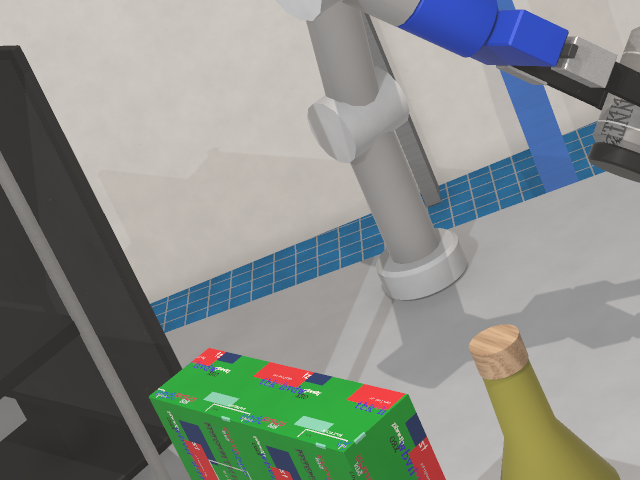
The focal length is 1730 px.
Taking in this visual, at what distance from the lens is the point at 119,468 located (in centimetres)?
163.7

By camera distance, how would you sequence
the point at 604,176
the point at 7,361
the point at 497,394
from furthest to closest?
the point at 604,176, the point at 7,361, the point at 497,394

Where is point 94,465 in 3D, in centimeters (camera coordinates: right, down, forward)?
(-21.7, 21.7, 166.1)

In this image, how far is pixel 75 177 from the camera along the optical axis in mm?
1335

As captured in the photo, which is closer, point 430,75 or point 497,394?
point 497,394

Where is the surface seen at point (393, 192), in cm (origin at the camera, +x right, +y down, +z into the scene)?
(7.2, -4.6, 168.4)

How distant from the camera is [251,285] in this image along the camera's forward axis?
3648 millimetres

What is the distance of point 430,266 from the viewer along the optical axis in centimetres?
170.1

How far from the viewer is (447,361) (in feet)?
5.23

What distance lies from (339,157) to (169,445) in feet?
1.05

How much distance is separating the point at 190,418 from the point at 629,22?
2.72 meters

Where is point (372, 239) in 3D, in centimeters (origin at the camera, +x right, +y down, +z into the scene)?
(11.0, -0.1, 361.4)

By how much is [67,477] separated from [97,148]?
200.9 centimetres

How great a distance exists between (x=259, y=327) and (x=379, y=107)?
0.960 ft

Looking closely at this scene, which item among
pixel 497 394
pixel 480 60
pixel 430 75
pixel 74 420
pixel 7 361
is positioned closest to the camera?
pixel 497 394

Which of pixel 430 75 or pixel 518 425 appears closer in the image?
pixel 518 425

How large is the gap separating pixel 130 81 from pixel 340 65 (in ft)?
6.56

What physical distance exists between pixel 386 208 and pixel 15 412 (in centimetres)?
47.5

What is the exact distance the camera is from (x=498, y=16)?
126.6 cm

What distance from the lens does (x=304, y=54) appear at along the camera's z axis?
11.724ft

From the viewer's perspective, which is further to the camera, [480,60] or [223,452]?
[480,60]

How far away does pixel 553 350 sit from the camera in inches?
60.58

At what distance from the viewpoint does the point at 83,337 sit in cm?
124.0
